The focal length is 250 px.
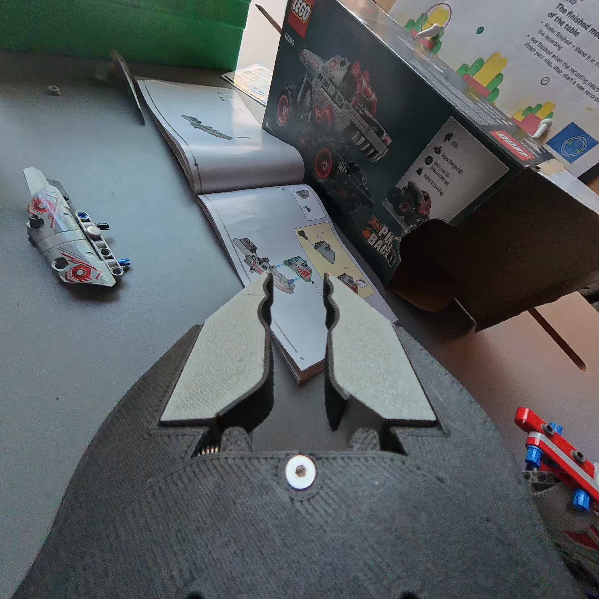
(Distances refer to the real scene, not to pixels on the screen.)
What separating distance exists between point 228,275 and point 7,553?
179mm

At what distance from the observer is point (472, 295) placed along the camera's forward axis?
11.19 inches

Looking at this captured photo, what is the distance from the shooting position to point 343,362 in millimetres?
79

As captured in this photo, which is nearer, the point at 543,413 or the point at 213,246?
the point at 213,246

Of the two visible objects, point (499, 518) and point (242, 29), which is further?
point (242, 29)

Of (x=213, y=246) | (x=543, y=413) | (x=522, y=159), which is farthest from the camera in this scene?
(x=543, y=413)

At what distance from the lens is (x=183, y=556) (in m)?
0.040

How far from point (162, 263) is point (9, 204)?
0.355ft

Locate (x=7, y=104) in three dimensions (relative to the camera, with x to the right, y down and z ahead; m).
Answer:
(-0.252, -0.168, 0.218)

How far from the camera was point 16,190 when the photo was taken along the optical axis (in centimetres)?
18.5

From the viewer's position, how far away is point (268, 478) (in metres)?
0.049

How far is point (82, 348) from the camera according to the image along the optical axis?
0.153 m

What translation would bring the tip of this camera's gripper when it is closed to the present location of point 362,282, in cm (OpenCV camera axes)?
(6.6, -0.4, 10.8)

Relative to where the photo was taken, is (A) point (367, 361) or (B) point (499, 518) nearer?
(B) point (499, 518)

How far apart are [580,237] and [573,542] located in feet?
0.618

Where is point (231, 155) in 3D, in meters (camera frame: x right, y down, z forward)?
(-0.067, -0.141, 0.246)

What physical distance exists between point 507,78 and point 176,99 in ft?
1.180

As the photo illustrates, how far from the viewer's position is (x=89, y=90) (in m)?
0.259

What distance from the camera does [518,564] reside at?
3.9 cm

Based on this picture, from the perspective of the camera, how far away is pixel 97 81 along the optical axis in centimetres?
27.0

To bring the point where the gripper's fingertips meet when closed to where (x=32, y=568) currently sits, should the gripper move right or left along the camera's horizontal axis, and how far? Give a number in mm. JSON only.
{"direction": "left", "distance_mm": 46}

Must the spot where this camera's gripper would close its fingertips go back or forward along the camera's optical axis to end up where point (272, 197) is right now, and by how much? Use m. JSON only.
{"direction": "forward", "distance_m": 0.106}

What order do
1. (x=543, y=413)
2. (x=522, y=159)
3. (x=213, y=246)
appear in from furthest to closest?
(x=543, y=413) → (x=213, y=246) → (x=522, y=159)

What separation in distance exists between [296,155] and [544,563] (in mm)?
320

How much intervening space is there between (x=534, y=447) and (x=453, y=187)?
168mm

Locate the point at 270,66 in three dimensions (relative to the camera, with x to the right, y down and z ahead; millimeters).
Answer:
(-51, -401, 433)

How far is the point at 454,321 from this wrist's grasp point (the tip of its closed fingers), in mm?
219
